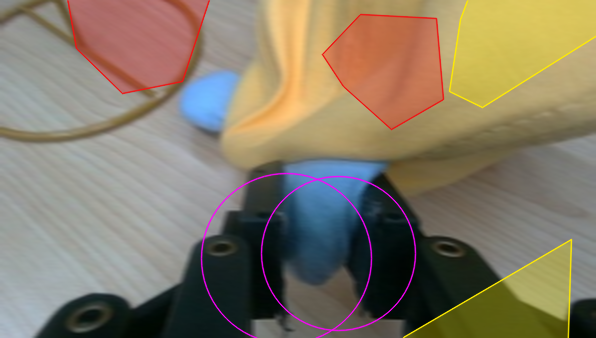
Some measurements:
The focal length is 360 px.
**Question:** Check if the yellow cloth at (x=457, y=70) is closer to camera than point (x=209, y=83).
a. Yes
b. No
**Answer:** a. Yes

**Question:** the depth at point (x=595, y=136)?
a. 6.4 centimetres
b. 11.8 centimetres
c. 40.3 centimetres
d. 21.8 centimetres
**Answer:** d. 21.8 centimetres

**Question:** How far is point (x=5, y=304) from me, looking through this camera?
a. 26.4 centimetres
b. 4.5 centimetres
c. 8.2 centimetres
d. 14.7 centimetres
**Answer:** d. 14.7 centimetres

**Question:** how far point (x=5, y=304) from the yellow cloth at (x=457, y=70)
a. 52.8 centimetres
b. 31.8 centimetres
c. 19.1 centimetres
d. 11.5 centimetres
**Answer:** c. 19.1 centimetres

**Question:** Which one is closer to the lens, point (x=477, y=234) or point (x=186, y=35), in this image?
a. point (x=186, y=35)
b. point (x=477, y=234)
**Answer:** b. point (x=477, y=234)

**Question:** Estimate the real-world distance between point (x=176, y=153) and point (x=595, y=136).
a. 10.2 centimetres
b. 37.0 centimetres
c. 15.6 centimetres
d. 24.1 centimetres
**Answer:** d. 24.1 centimetres

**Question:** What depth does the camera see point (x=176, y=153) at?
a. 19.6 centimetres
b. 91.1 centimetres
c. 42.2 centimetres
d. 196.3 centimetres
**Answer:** a. 19.6 centimetres

